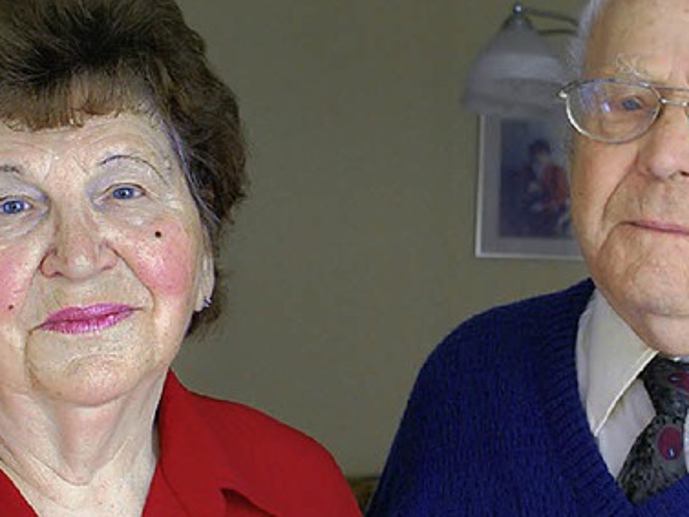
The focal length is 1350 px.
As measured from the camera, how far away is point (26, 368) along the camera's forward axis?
1.38 m

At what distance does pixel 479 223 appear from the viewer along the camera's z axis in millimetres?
5269

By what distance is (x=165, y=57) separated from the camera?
145 cm

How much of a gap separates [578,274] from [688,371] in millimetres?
3875

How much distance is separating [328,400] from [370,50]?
138 cm

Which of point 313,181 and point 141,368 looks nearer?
point 141,368

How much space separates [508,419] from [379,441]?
147 inches

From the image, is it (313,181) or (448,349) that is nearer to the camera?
(448,349)

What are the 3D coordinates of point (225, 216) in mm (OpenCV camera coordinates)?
(-140, -49, 1595)

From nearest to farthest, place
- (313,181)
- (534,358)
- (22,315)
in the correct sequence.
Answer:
(22,315), (534,358), (313,181)

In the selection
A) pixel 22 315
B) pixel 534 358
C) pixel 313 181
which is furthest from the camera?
pixel 313 181

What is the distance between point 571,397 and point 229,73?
3.82 meters

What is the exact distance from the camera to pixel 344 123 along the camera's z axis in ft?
17.2

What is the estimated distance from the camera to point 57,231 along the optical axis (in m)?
1.37

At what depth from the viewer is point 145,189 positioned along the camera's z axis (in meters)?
1.43

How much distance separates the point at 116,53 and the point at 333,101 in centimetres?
386

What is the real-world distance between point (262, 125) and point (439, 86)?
0.70m

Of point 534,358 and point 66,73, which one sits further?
point 534,358

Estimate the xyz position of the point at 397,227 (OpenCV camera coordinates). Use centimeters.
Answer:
(21, -12, 526)

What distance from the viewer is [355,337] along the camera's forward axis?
5.27 metres

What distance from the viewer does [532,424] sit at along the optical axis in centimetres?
159

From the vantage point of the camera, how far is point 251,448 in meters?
1.63

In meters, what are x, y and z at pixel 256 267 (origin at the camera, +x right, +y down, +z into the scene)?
(-0.34, 0.04, 5.22)
